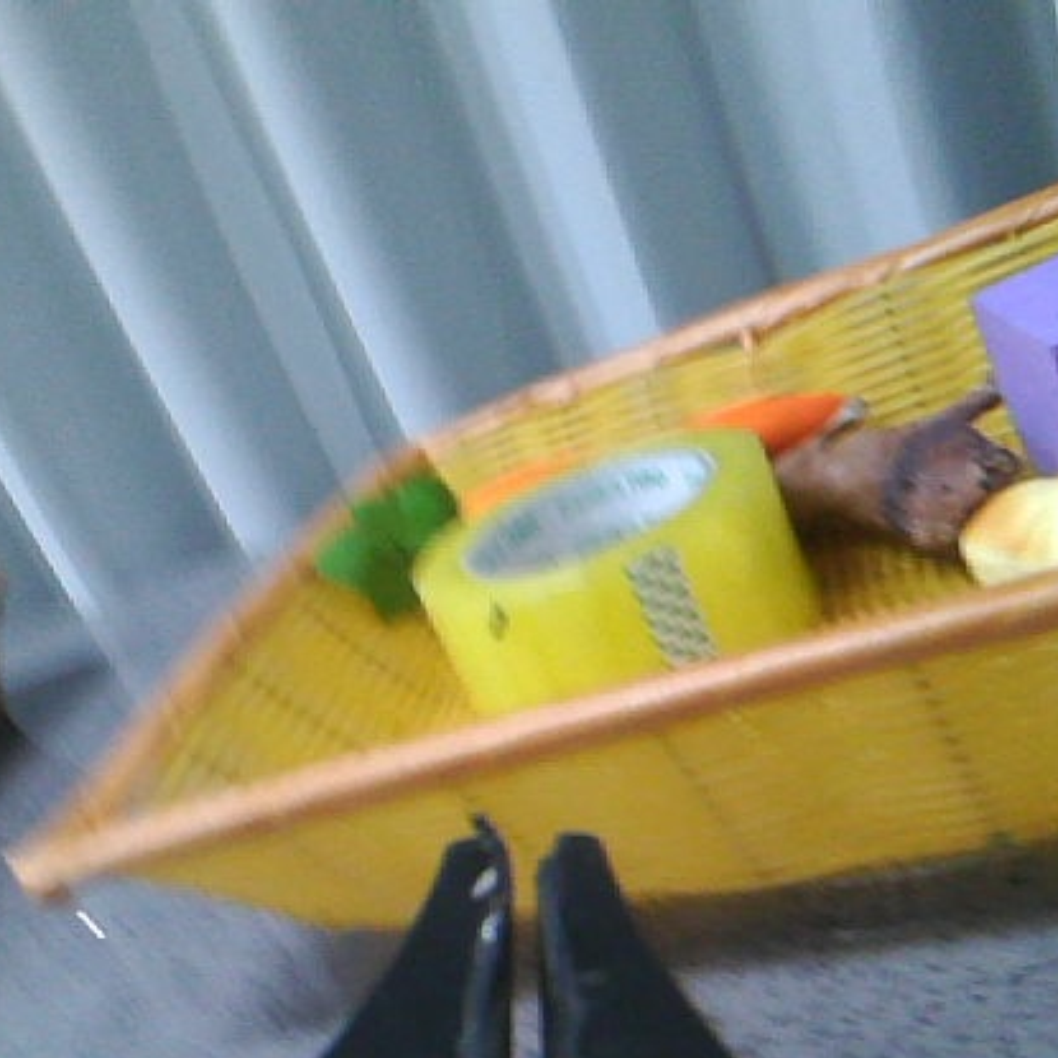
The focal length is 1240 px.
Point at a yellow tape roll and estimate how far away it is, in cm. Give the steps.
Location: (646, 562)
Edge pixels: (438, 632), (787, 516)
Size in the image = √((787 − 438)² + (632 − 516)²) = 368 px
Physical size ≈ 10.4 cm
Distance = focal length × physical size ÷ size in the image = 1240 × 10.4 ÷ 368 = 35.0 cm
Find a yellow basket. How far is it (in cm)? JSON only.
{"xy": [947, 720], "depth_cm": 21.2}
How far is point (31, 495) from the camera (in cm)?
77.7
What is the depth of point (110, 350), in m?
0.77
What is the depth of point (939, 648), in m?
0.19
